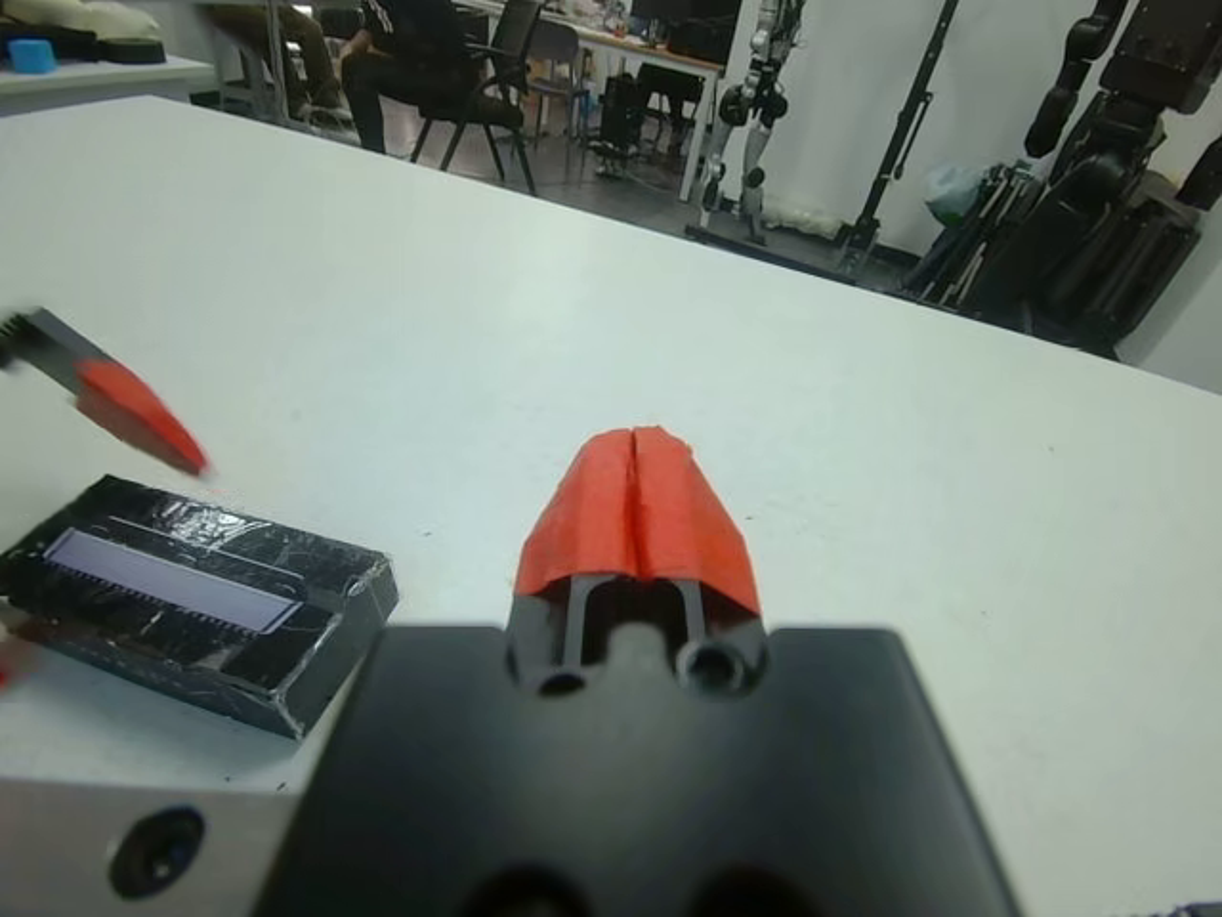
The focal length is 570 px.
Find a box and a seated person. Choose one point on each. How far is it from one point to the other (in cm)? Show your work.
Box: pixel (231, 640), depth ≈ 16.8 cm
Seated person: pixel (411, 46), depth ≈ 253.9 cm
Difference across the image ≈ 223.1 cm
Depth difference = 253.9 - 16.8 = 237.1 cm
Distance = sqrt(difference across the image^2 + depth difference^2) = sqrt(223.1^2 + 237.1^2) = 325.6 cm
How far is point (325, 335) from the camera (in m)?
0.351
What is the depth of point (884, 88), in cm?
284.9
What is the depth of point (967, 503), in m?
0.331
